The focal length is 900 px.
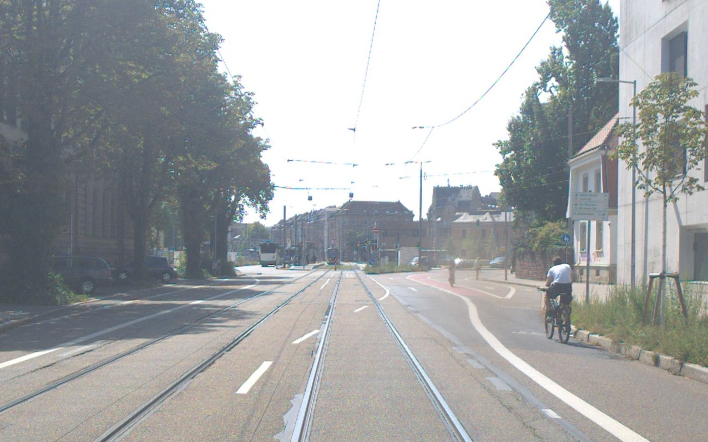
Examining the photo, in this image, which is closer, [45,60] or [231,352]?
[231,352]

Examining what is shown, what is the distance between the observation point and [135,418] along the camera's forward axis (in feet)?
28.2

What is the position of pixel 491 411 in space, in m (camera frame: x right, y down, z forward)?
(1.41, 1.85, 9.05)

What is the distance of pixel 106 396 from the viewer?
31.8 feet

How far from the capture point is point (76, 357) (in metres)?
14.0

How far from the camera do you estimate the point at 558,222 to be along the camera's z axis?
68.3 metres

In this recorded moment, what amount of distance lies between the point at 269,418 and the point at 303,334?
29.7ft

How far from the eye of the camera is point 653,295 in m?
17.9

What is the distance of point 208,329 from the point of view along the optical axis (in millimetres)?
18881

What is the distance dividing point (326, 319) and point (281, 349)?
7.52 m

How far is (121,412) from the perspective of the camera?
8.89 m

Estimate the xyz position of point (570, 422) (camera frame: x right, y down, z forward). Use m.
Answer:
(2.05, 1.82, 8.40)

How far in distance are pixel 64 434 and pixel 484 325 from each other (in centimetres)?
1458

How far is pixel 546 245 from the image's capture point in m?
66.8

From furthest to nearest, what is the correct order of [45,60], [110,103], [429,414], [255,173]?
[255,173], [45,60], [110,103], [429,414]

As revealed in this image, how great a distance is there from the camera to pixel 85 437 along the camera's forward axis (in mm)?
7616

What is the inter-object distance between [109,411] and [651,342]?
31.2 ft

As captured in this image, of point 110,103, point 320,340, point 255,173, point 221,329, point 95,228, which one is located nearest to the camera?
point 320,340

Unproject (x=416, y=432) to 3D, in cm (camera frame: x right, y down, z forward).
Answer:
(56, 181, 797)

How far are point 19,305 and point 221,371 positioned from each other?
18008 mm

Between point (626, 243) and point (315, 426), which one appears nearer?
point (315, 426)

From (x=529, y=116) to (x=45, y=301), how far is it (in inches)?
2247

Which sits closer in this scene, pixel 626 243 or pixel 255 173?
pixel 626 243
